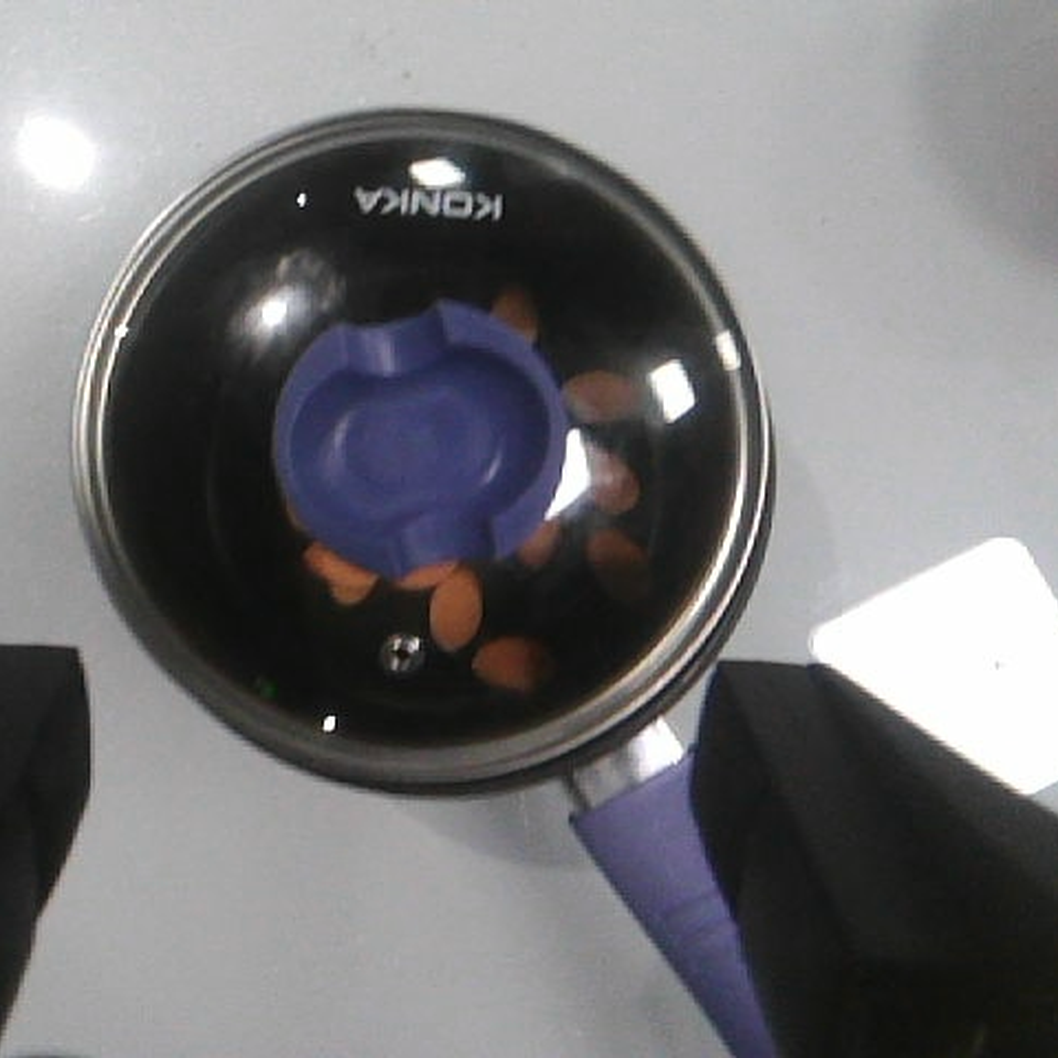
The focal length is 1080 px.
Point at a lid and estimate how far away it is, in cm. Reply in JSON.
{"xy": [424, 435], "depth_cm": 22.9}
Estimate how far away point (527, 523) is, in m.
0.23
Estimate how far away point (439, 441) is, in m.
0.23
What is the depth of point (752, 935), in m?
0.09
